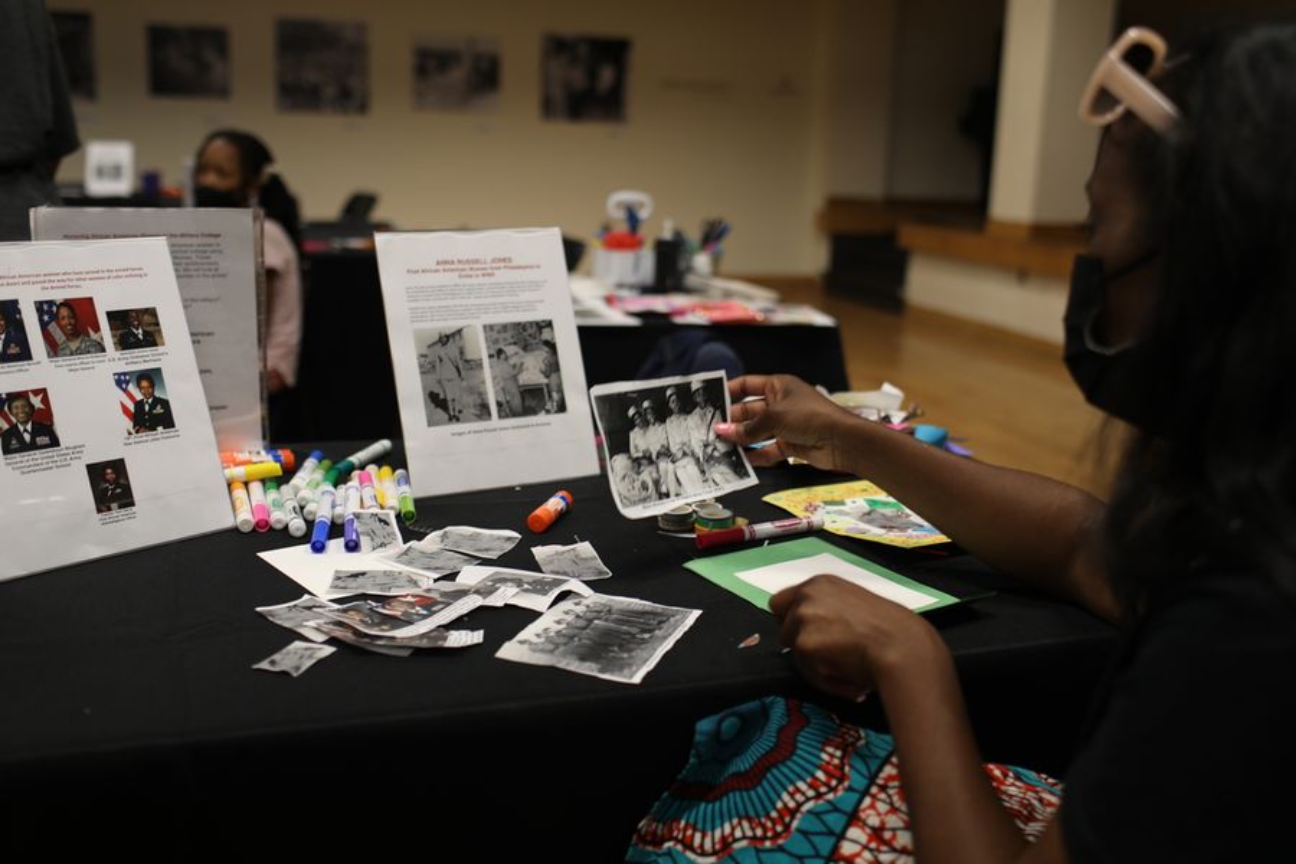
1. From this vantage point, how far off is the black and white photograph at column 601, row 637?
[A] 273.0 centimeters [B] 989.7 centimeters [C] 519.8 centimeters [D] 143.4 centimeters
[D] 143.4 centimeters
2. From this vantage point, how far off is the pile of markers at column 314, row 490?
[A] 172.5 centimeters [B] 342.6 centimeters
[A] 172.5 centimeters
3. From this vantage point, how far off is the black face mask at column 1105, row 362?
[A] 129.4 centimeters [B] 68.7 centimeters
[A] 129.4 centimeters
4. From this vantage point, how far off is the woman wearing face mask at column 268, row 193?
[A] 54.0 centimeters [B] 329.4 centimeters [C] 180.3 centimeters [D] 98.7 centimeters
[B] 329.4 centimeters
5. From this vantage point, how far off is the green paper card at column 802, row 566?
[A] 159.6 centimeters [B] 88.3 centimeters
[A] 159.6 centimeters
